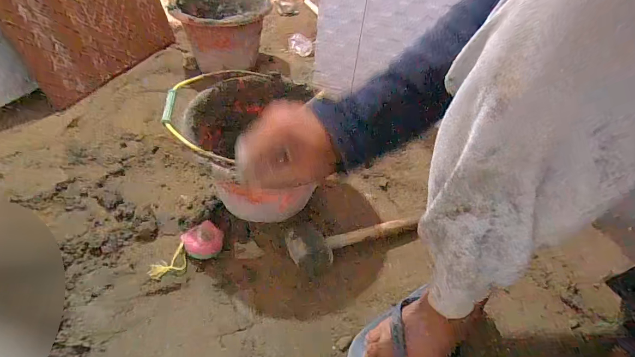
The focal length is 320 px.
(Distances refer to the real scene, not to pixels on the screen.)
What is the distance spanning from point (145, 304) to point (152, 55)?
87.8 cm

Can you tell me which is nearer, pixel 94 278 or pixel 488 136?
pixel 488 136

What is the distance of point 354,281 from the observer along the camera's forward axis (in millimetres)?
554

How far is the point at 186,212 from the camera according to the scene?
2.050ft

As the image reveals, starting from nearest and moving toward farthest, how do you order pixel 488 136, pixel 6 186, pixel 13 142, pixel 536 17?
1. pixel 536 17
2. pixel 488 136
3. pixel 6 186
4. pixel 13 142

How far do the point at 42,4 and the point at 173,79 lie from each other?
355 mm

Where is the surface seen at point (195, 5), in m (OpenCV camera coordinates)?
(-0.374, -0.531, 0.946)

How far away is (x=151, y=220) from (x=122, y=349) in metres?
0.235

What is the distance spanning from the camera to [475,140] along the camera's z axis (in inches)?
7.76

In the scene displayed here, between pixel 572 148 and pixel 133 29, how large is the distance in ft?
3.946

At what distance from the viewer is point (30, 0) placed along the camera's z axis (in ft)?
2.395

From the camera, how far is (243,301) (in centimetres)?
50.6

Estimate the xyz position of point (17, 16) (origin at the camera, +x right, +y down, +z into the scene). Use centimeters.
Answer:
(-71.9, -38.7, 71.3)

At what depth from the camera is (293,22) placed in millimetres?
1313

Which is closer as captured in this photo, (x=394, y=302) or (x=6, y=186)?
(x=394, y=302)

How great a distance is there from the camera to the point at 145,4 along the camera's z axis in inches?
40.78

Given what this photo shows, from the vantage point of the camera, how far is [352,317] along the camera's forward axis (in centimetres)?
51.6

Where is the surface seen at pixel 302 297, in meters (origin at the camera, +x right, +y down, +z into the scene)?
(-0.025, 0.191, 0.524)

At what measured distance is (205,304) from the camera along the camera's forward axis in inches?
19.65

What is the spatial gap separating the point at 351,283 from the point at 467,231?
12.83 inches

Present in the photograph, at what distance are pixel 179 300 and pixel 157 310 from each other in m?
0.034

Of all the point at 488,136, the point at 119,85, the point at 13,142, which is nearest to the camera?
the point at 488,136

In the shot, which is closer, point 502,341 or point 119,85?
point 502,341
